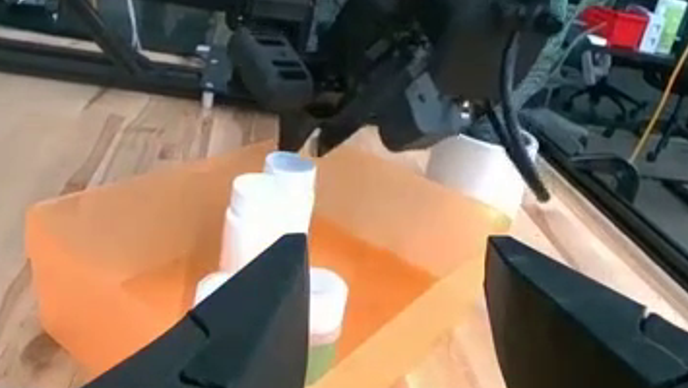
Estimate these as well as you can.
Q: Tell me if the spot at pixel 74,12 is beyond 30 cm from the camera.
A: Yep
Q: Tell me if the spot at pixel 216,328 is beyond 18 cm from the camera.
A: Nope
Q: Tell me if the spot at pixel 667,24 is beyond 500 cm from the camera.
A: Nope
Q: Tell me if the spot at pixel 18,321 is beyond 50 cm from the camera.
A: Nope
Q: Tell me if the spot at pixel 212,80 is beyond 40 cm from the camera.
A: Yep
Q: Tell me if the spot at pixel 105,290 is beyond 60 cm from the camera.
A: Nope
